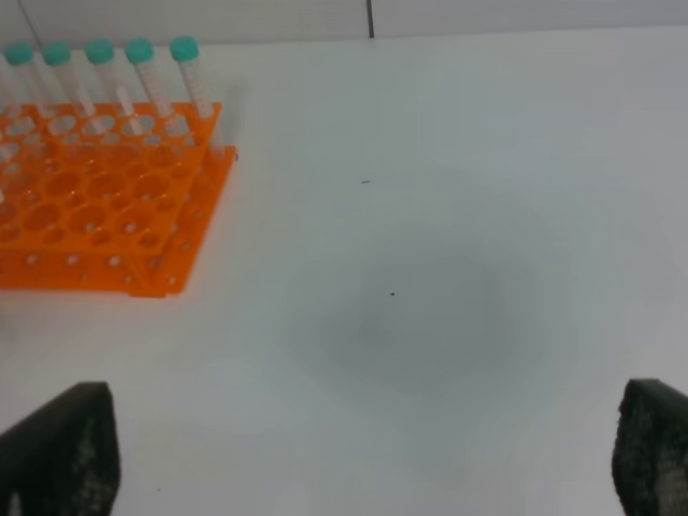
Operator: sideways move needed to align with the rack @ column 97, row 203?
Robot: Left by 18.5 cm.
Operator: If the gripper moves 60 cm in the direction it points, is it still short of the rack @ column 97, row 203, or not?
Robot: No.
